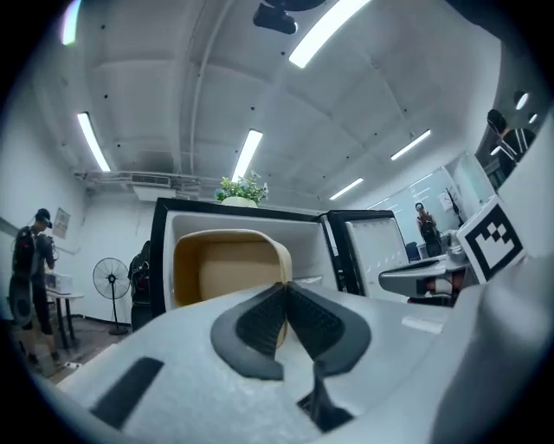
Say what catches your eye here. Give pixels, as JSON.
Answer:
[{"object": "container", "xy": [228, 270]}]

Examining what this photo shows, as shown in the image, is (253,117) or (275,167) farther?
(275,167)

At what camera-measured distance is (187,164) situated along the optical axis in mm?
2514

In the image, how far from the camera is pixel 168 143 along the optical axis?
6.199 feet

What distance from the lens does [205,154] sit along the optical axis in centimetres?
256.0

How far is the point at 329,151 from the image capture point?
3.21m

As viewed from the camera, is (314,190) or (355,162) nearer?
(355,162)

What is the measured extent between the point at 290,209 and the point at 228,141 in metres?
2.59

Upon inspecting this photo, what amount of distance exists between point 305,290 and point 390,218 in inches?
24.90

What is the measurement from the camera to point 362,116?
2231 millimetres

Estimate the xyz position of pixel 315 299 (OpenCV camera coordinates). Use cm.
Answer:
(2.3, 5.0, 7.4)

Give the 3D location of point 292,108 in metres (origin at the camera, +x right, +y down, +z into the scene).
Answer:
(0.236, -2.130, 2.039)

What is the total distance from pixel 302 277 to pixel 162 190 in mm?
3374

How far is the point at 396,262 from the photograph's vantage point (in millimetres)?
398

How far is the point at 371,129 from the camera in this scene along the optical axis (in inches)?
100.33

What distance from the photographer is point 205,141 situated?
2.26 meters

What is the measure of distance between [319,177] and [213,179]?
3299 mm

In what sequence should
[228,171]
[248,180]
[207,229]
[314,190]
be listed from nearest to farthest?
[207,229], [248,180], [228,171], [314,190]
